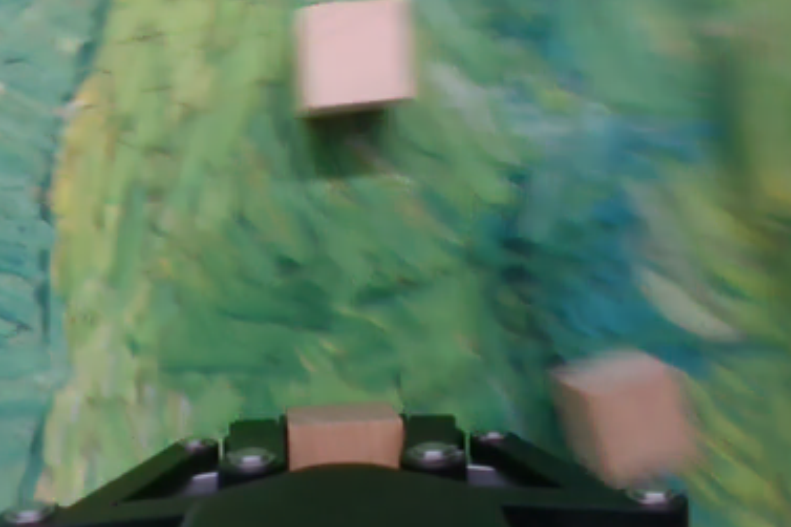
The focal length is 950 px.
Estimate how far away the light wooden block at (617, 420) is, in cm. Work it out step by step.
Physical size ≈ 4.0 cm
Opposite edges: (567, 435), (686, 401)
Size in pixels = √((686 − 567)² + (435 − 401)²) = 124 px
Depth = focal length × physical size ÷ size in pixels = 950 × 4.0 ÷ 124 = 30.6 cm
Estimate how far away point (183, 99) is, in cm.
29.8
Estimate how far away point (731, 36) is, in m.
0.33
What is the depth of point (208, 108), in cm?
29.9
